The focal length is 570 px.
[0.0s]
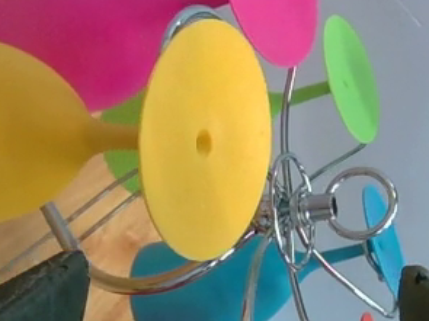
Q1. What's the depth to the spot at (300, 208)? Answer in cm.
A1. 26.4 cm or so.

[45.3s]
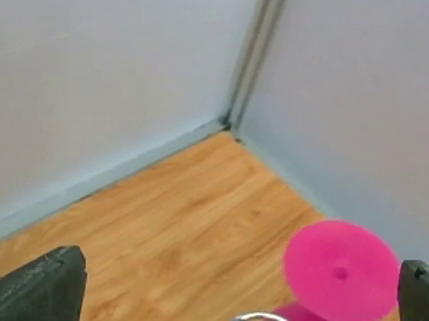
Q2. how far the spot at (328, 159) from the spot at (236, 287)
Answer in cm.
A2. Just about 27.3 cm.

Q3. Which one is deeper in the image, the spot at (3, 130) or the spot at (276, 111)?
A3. It would be the spot at (276, 111).

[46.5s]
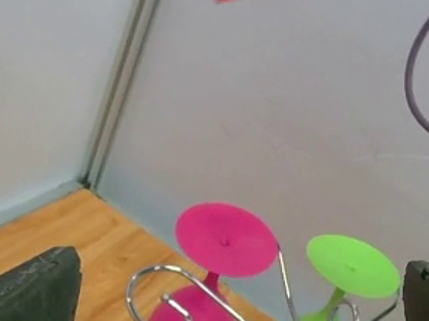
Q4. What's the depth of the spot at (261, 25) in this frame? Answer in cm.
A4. Its depth is about 81.6 cm.

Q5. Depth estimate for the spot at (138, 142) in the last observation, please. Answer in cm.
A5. Roughly 96.9 cm from the viewpoint.

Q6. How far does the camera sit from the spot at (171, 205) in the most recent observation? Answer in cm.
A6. The depth is 97.1 cm.

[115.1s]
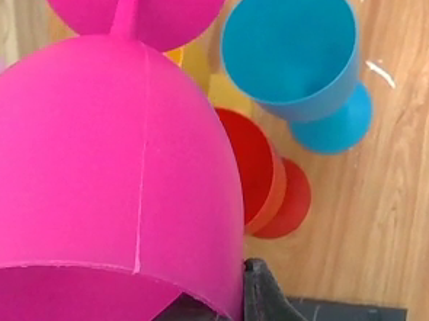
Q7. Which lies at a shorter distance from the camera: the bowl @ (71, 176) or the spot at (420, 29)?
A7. It's the bowl @ (71, 176).

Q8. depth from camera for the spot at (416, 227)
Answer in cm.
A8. Roughly 45.8 cm.

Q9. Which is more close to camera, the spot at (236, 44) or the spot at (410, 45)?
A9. Closer: the spot at (236, 44)

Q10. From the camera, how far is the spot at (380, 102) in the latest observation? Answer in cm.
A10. That's 48.6 cm.

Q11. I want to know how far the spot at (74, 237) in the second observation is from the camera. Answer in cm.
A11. 72.1 cm, roughly.

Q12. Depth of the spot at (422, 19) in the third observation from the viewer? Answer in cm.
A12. Maybe 71.1 cm.

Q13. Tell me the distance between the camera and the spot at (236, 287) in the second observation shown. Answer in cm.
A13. The camera is 72.3 cm from the spot at (236, 287) in the second observation shown.

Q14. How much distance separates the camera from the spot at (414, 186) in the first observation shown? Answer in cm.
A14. 71.9 cm or so.

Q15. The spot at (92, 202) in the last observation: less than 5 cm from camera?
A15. no

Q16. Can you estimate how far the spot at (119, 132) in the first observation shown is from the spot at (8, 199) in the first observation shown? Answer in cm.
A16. It comes to 5.0 cm.

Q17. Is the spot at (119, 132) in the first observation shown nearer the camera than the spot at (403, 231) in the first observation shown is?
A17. yes

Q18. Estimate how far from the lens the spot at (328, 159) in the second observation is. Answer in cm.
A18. Close to 88.2 cm.

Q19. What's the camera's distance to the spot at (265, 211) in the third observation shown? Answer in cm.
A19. Maybe 88.8 cm.

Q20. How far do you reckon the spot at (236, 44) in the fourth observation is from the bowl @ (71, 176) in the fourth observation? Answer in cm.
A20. I'd say 28.5 cm.

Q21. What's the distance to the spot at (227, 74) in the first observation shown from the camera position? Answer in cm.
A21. I'd estimate 18.6 cm.

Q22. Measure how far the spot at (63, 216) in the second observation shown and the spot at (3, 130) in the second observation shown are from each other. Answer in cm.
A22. roughly 15.3 cm

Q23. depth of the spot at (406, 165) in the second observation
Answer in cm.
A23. Roughly 78.8 cm from the viewpoint.

